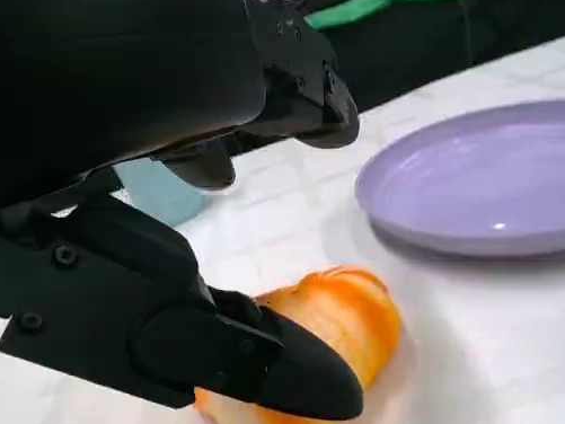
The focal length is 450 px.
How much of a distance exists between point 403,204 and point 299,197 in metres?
0.111

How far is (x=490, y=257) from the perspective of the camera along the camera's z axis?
24.8 centimetres

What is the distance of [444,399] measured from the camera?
0.179 metres

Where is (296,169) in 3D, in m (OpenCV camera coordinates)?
(0.014, -0.043, 0.463)

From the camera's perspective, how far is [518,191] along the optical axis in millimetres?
286

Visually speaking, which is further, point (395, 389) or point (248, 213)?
point (248, 213)

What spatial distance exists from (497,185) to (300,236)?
141mm

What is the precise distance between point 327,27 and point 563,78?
0.429 metres

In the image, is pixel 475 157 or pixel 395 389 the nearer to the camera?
pixel 395 389

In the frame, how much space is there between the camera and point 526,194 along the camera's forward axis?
0.281 m

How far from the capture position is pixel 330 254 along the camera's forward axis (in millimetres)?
301

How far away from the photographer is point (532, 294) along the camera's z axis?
0.214m

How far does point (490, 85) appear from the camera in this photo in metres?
0.511

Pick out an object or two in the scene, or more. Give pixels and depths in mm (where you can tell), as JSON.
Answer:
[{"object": "plate", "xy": [504, 176], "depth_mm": 306}, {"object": "roll", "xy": [329, 334]}]

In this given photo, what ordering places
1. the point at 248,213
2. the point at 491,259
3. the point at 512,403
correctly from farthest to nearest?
the point at 248,213
the point at 491,259
the point at 512,403

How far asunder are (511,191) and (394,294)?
0.112 metres

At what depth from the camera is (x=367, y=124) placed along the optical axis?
1.702ft

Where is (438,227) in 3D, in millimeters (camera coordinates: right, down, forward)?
(98, 10, 282)
